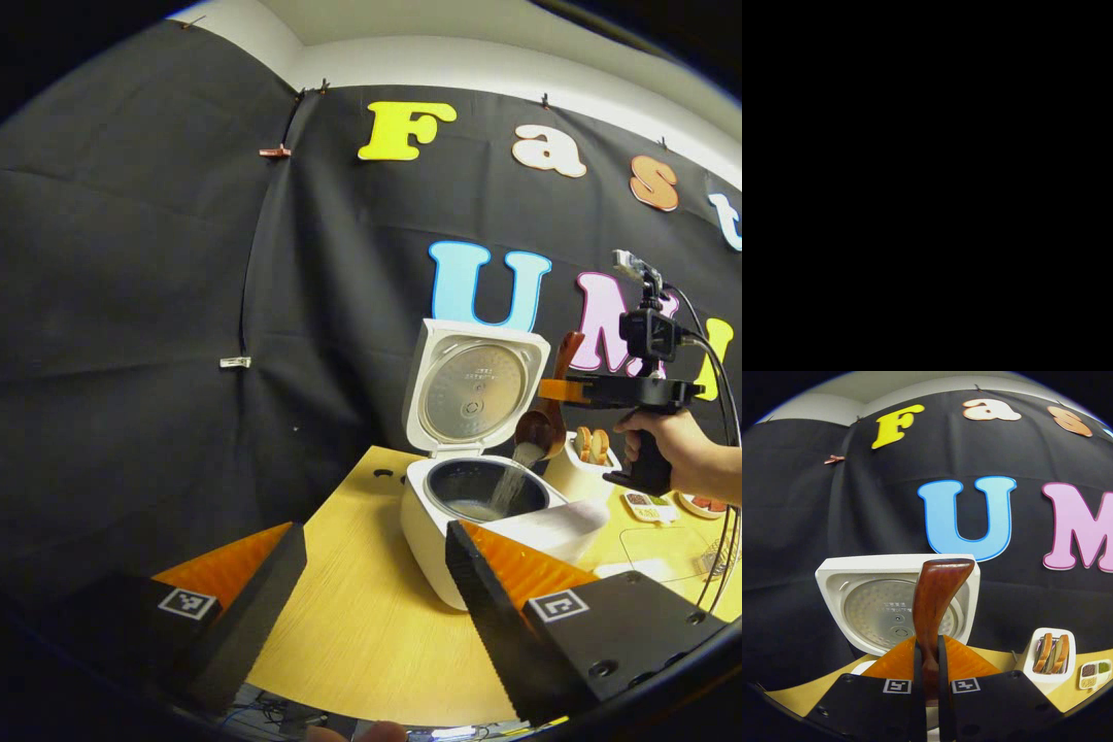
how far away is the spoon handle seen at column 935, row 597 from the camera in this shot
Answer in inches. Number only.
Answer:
3.5
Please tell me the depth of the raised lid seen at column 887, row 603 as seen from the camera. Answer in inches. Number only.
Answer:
8.9
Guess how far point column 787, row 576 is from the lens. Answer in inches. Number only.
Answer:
26.4
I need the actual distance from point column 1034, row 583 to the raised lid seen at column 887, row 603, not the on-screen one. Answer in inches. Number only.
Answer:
18.0
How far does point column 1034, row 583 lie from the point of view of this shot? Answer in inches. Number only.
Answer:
17.5
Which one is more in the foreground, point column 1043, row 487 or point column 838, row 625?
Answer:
point column 838, row 625
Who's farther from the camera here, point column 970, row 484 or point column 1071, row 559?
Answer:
point column 970, row 484
